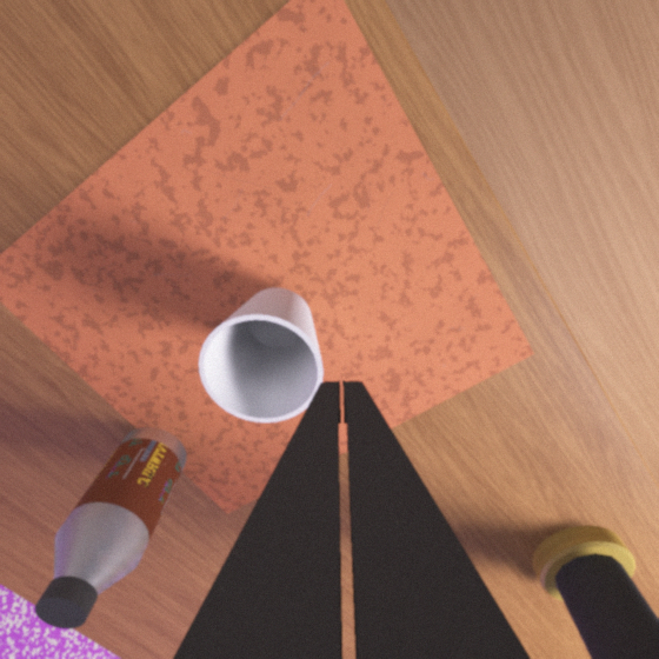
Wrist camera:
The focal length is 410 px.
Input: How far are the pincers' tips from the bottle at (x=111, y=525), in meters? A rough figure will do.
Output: About 0.23 meters
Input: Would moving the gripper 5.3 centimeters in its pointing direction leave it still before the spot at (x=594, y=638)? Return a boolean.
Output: True
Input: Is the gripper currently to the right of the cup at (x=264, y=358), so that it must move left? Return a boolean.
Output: True
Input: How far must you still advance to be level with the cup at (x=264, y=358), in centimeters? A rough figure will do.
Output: About 15 centimeters
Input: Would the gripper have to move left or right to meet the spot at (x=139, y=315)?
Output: Left
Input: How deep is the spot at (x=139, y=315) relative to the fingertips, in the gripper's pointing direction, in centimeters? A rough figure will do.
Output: About 17 centimeters
